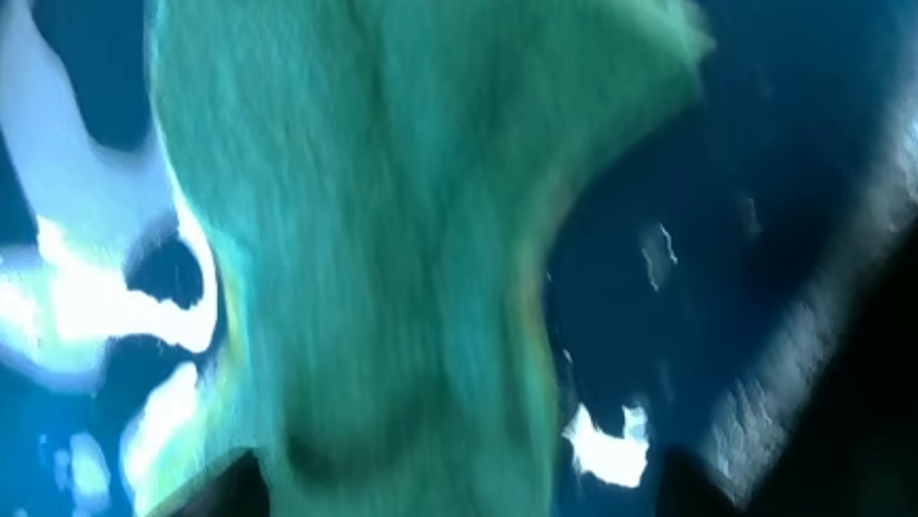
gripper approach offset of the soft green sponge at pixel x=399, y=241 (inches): 1.1
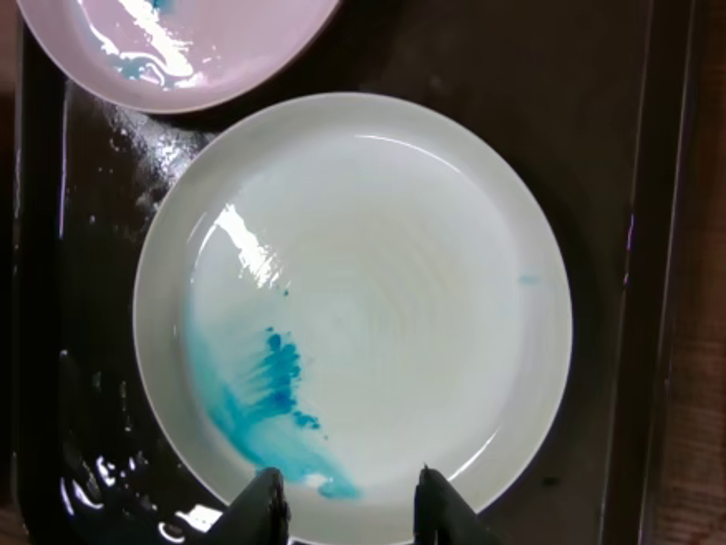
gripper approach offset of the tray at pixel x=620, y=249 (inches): 4.9
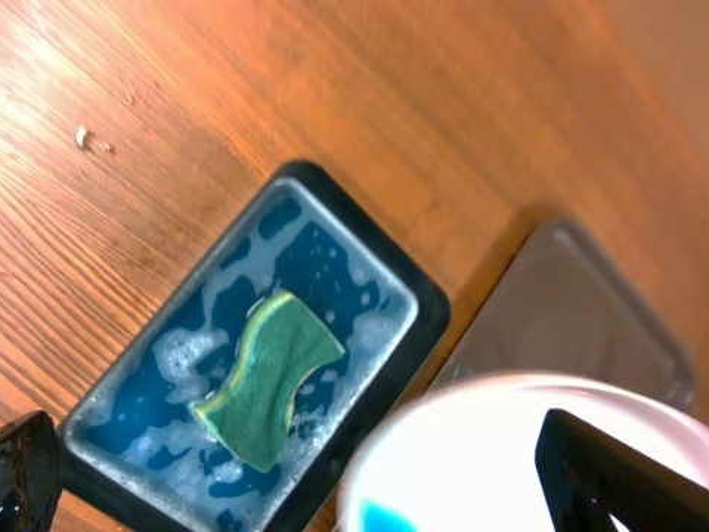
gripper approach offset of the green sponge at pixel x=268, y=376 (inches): 8.9
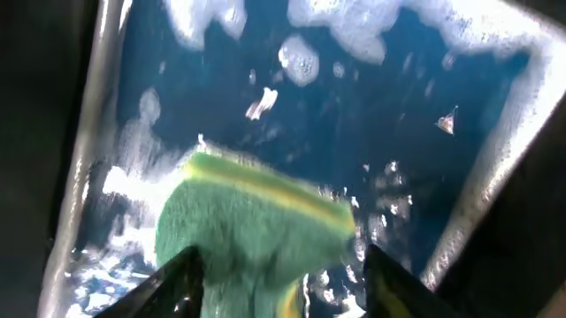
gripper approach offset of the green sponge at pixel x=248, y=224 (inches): 0.3
